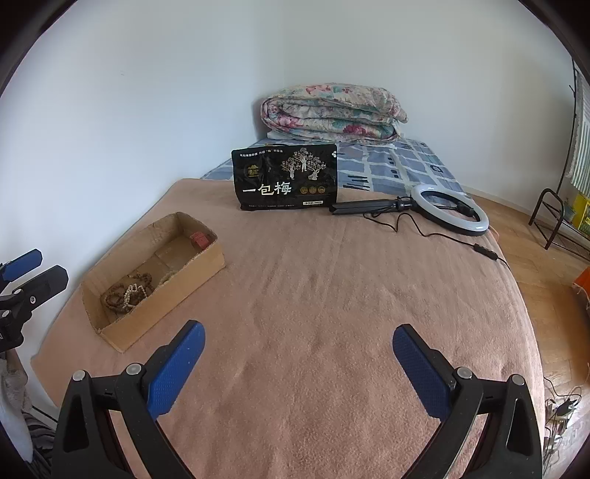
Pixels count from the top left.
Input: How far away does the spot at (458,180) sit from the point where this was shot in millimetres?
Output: Seen from the camera, the spot at (458,180) lies at a depth of 1349 millimeters.
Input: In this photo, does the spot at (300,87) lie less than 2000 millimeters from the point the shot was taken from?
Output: yes
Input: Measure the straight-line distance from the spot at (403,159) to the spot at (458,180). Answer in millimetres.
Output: The actual distance between the spot at (403,159) and the spot at (458,180) is close to 893 millimeters.
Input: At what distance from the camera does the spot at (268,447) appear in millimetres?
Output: The distance between the lens and the spot at (268,447) is 180 millimeters.
